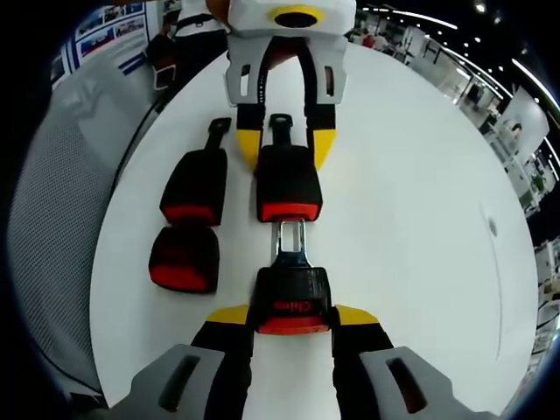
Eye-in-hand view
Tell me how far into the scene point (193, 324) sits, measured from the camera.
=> approx. 11.9 cm
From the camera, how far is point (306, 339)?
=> approx. 12.3 cm
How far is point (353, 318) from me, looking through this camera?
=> approx. 8.2 cm
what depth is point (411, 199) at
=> approx. 19.5 cm
